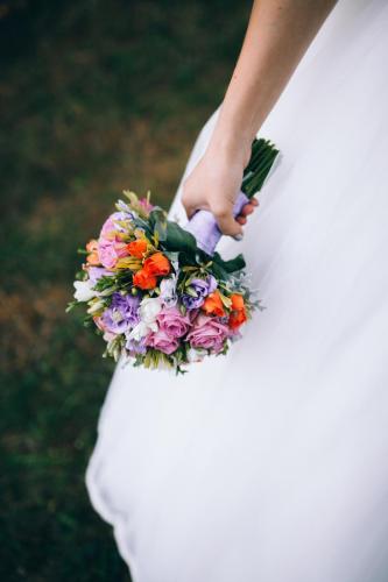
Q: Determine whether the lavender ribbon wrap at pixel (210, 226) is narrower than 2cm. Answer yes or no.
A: No.
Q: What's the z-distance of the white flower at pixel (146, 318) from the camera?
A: 93cm.
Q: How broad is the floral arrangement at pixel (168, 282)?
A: 22cm.
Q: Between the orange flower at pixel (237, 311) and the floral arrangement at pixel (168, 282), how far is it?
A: 10cm.
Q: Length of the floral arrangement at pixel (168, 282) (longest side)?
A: 34cm.
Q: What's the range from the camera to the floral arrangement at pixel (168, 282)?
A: 93cm.
